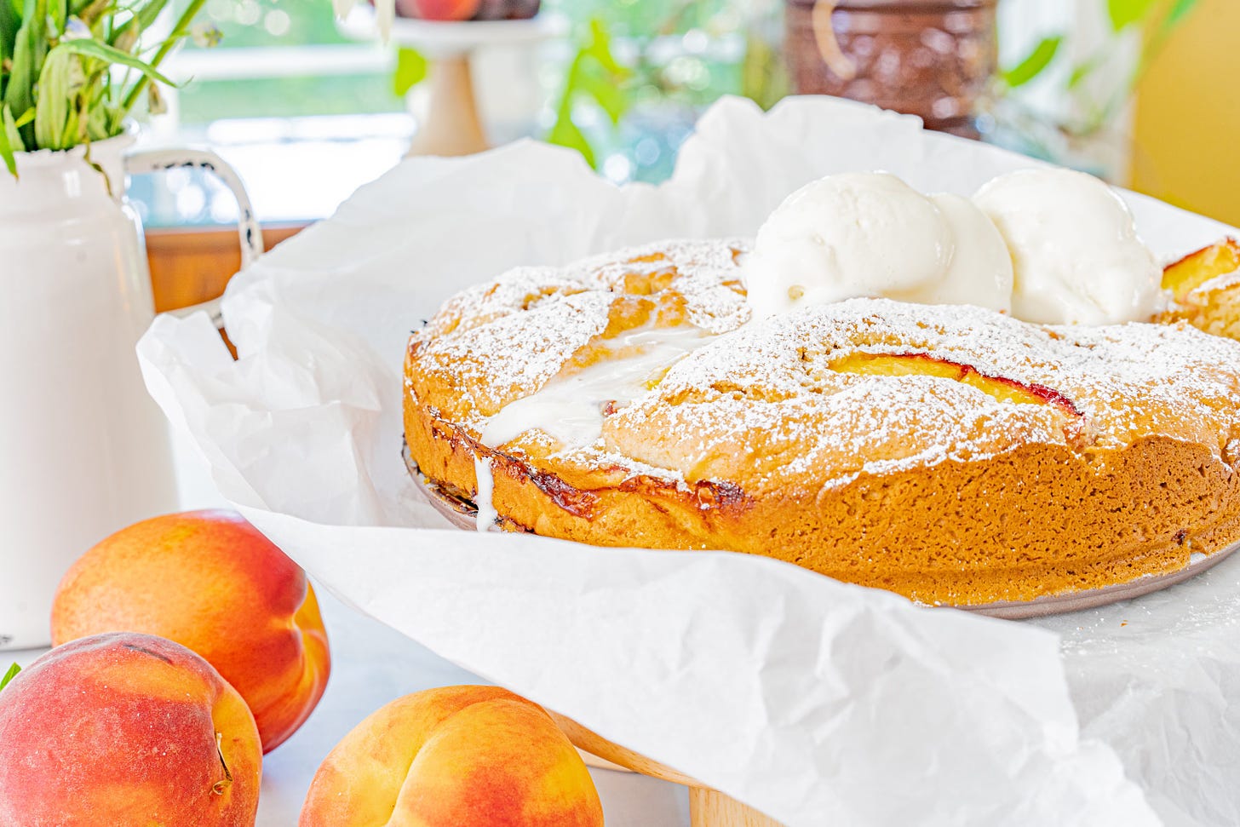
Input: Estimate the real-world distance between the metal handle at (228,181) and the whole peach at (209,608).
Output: Between the metal handle at (228,181) and the whole peach at (209,608), the distance is 0.170 metres.
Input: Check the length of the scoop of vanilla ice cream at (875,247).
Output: The longest measurement of the scoop of vanilla ice cream at (875,247) is around 0.072 metres.
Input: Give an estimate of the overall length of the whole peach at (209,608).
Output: Judging from the image, the whole peach at (209,608) is about 0.072 metres long.
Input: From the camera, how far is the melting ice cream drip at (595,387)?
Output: The melting ice cream drip at (595,387) lies at roughly 0.514 metres from the camera.
